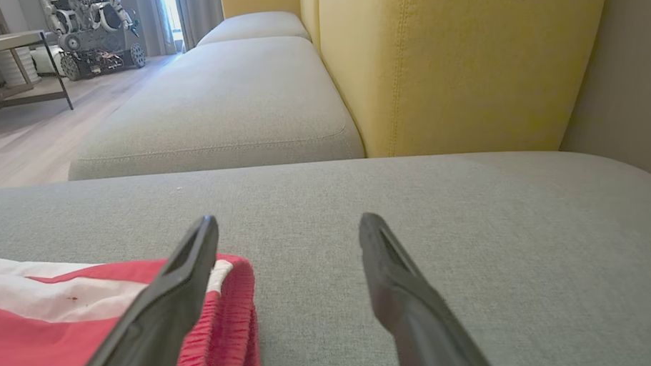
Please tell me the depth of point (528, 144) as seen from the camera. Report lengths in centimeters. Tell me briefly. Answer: Along the camera's viewing axis, point (528, 144) is 61.1 centimeters out.
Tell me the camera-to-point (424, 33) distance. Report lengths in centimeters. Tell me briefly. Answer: The distance from the camera to point (424, 33) is 51.1 centimeters.
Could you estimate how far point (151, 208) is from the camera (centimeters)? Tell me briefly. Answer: Along the camera's viewing axis, point (151, 208) is 35.2 centimeters out.
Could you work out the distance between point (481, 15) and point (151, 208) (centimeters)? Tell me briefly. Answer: The distance from point (481, 15) to point (151, 208) is 48.6 centimeters.
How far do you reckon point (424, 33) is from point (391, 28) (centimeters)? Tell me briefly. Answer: Going straight from point (424, 33) to point (391, 28) covers 4.9 centimeters.
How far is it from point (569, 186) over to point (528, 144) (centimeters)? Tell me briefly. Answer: Point (569, 186) and point (528, 144) are 24.9 centimeters apart.
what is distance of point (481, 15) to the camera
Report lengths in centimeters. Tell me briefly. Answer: The distance from the camera to point (481, 15) is 50.1 centimeters.
